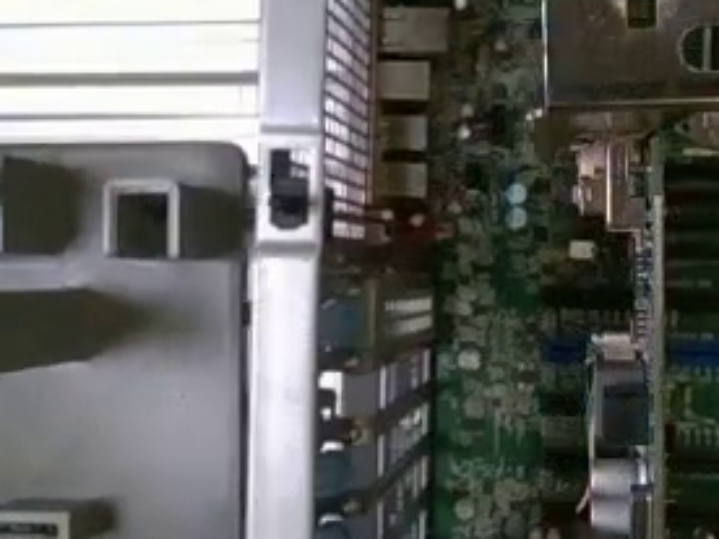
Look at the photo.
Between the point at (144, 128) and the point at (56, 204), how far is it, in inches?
Close to 1.9 inches.

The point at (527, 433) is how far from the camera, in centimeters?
I'd say 39.3 centimeters.

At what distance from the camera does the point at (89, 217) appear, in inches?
17.6 inches, roughly.

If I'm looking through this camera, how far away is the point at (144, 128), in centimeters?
That's 44.8 centimeters.

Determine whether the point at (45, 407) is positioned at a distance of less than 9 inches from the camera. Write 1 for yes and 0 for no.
0

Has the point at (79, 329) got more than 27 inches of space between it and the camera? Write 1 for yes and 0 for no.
0

